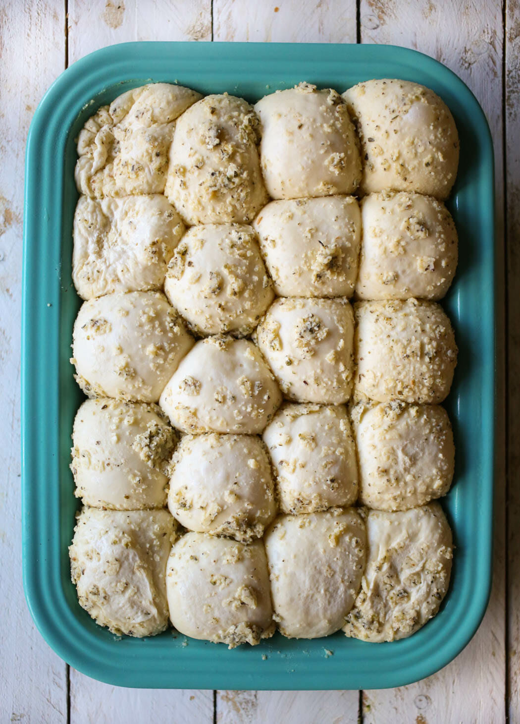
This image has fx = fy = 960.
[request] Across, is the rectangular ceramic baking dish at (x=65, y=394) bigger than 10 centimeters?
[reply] Yes.
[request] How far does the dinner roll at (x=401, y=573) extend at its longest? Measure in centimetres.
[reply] 8.3 centimeters.
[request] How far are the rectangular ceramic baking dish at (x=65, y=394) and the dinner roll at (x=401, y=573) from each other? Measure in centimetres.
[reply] 21.2 centimeters.
